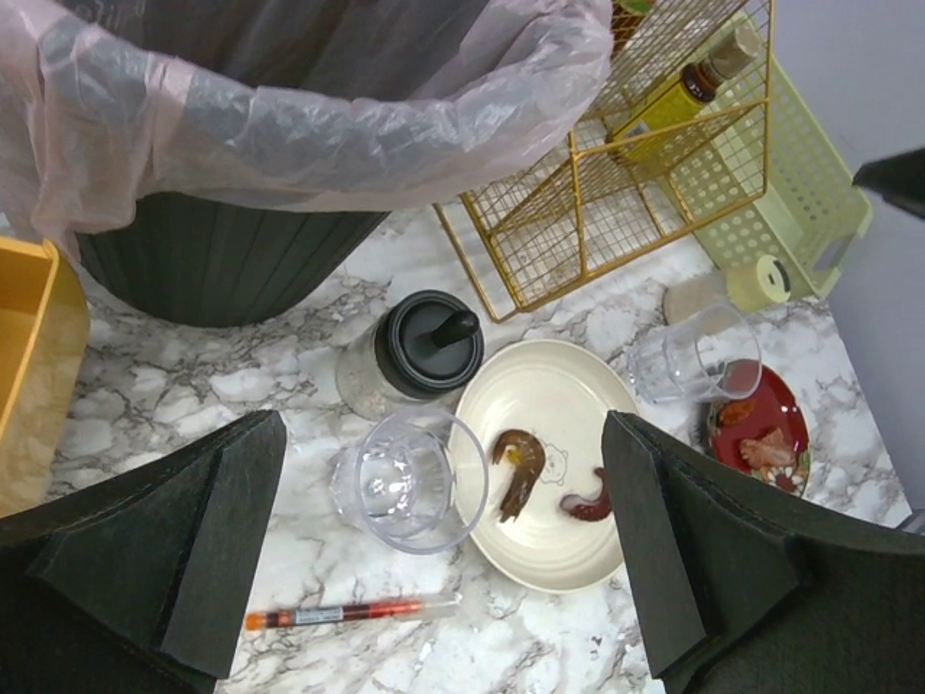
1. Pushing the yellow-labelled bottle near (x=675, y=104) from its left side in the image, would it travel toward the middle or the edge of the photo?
The edge
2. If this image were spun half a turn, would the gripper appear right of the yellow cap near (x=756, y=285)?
Yes
